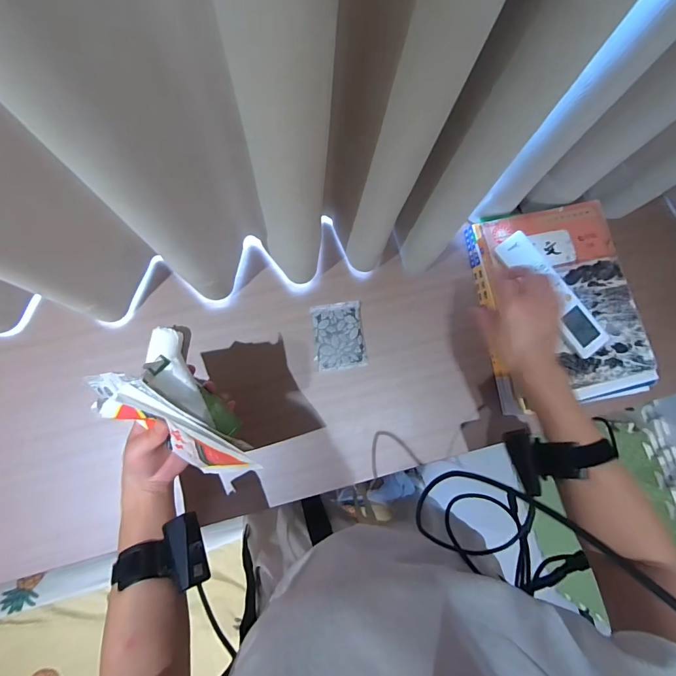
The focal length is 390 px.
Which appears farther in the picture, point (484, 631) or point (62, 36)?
point (484, 631)

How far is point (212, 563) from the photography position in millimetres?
883

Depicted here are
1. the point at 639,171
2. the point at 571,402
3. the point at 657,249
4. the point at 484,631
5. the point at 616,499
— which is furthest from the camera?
the point at 657,249

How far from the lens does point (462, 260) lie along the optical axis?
2.047ft

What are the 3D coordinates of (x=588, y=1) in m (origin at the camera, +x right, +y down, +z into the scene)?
(0.142, -0.192, 0.220)

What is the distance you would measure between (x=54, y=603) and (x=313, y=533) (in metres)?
0.760

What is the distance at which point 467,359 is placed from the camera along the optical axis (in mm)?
616

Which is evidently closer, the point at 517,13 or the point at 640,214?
the point at 517,13

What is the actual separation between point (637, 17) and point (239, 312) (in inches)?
20.66

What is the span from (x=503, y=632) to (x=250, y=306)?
1.606 feet

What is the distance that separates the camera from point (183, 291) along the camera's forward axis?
583mm

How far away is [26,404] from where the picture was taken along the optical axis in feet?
1.911

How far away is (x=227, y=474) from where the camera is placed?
55.2cm

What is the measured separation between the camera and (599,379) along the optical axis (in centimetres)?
53.0

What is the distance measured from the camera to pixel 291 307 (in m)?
0.597

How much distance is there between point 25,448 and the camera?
575mm

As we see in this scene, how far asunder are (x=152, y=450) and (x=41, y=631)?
816 mm

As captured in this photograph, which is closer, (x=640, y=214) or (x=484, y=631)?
(x=484, y=631)

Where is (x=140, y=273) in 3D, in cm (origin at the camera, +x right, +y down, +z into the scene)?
(-28.6, -9.3, 55.7)

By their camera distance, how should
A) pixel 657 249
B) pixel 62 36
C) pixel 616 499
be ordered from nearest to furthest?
pixel 62 36 < pixel 616 499 < pixel 657 249

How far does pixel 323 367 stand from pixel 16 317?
1.484 feet

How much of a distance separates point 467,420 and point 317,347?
252 millimetres

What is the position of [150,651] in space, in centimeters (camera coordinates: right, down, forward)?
(-17.6, 29.4, 36.2)
